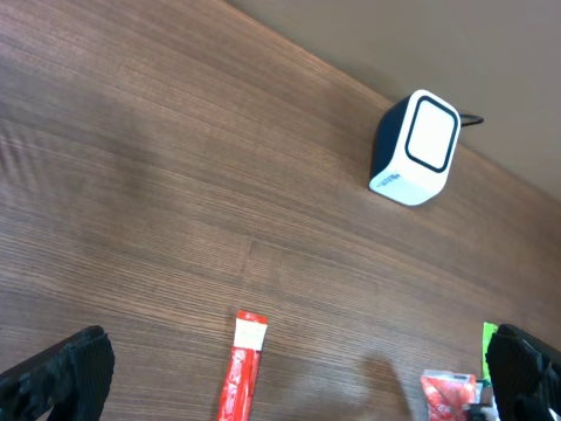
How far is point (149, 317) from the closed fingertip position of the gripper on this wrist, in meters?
0.27

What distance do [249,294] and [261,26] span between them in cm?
33.8

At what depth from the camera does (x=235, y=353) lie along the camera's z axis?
0.35m

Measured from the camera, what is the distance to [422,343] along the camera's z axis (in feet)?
1.50

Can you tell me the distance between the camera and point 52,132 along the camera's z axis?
0.34 meters

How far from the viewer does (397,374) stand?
42.9cm

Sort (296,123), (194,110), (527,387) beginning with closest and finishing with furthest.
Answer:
1. (527,387)
2. (194,110)
3. (296,123)

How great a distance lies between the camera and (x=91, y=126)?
35.9 centimetres

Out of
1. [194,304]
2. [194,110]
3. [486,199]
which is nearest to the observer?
[194,304]

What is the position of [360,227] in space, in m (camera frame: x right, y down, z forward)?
(0.100, 0.021, 0.466)

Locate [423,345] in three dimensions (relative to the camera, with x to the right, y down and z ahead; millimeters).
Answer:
(177, 167, 458)

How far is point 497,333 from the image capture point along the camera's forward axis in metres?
0.09

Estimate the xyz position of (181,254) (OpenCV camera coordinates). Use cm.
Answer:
(-9.2, 4.1, 36.1)

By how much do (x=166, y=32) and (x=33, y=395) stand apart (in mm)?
430

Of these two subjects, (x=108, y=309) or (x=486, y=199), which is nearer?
(x=108, y=309)

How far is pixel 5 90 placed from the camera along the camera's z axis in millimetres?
336

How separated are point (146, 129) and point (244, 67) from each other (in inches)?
5.87

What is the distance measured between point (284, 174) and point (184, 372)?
0.23 meters

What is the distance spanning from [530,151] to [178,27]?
1.861ft

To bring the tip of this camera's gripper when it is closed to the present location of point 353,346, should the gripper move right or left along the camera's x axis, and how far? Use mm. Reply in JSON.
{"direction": "right", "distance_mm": 76}

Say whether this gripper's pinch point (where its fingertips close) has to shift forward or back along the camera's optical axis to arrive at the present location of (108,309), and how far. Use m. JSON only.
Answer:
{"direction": "forward", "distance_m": 0.226}

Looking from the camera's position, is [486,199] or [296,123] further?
[486,199]

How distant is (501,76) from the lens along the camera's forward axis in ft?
1.60

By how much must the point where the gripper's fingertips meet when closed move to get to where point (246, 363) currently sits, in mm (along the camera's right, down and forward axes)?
(-36, 109, 261)

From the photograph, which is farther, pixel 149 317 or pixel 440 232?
pixel 440 232

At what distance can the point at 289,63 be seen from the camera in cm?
49.3

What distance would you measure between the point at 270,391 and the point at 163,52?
0.37 m
